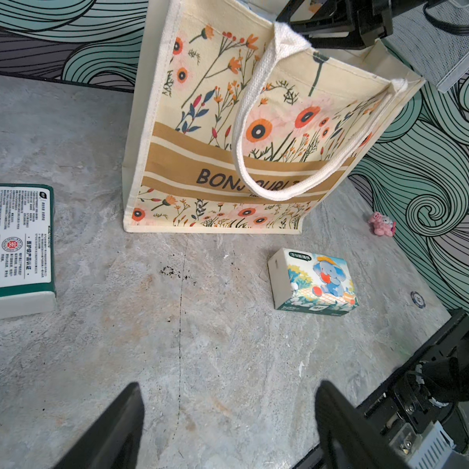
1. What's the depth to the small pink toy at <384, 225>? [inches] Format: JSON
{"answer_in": 27.1}
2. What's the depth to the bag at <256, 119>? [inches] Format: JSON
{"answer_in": 11.5}
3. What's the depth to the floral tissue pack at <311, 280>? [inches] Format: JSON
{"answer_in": 17.0}
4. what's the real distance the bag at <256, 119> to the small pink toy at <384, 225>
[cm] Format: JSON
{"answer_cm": 55.4}
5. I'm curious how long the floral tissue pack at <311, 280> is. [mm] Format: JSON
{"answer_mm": 148}
